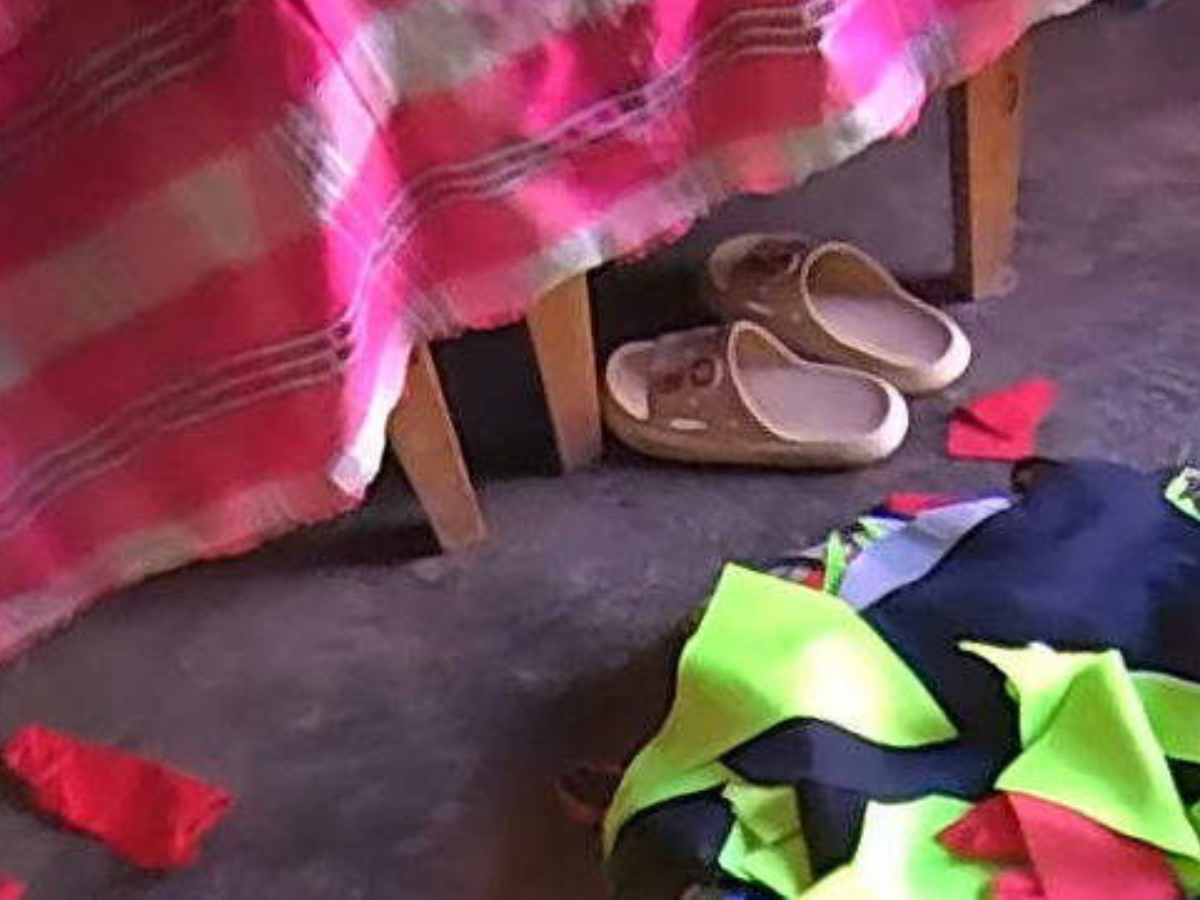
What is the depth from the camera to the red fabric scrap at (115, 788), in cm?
97.4
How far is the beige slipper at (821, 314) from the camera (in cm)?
119.7
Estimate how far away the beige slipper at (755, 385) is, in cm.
113.6
